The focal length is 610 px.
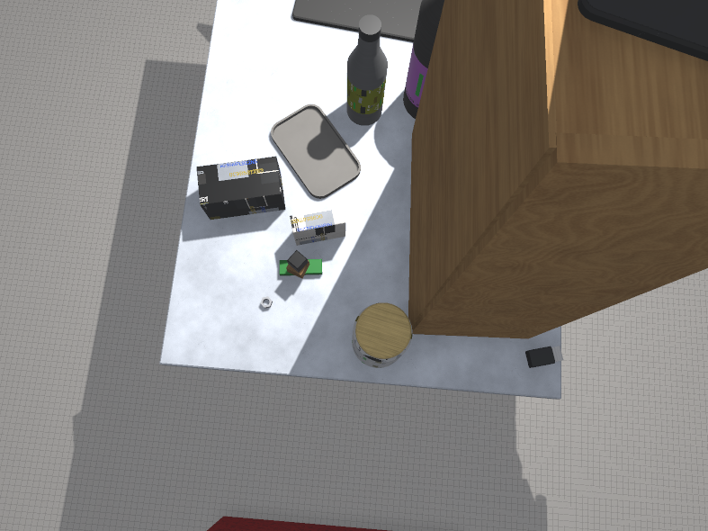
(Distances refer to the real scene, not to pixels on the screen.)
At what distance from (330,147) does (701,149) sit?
753mm

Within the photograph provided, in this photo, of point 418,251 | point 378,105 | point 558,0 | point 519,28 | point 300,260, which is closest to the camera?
point 558,0

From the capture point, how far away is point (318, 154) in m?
1.001

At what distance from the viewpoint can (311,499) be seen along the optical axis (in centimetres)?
162.7

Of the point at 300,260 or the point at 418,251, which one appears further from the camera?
the point at 300,260

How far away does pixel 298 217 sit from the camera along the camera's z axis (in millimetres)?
901

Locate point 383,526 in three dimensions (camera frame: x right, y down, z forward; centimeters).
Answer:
(7.9, 69.6, 161.4)

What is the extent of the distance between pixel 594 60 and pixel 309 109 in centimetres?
75.8

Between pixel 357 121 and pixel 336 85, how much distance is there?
0.082m

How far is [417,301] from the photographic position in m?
0.822

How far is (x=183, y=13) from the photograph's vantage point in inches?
77.50

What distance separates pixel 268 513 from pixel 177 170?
3.363 ft

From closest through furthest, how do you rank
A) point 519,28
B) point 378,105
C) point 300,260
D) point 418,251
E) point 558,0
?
point 558,0
point 519,28
point 418,251
point 300,260
point 378,105

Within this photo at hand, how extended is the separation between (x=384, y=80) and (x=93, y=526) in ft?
4.599

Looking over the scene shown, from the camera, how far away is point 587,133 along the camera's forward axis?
296mm

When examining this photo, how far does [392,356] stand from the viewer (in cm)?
79.1

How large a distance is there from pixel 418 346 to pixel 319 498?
0.879 meters

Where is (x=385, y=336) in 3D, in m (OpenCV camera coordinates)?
(0.041, 0.093, 0.796)

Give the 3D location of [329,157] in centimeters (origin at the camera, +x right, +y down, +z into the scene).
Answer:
(-4.0, -17.9, 100.0)

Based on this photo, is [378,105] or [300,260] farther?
[378,105]

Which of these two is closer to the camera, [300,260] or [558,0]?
[558,0]

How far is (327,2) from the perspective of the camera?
1.059 metres

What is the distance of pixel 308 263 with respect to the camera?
926 millimetres
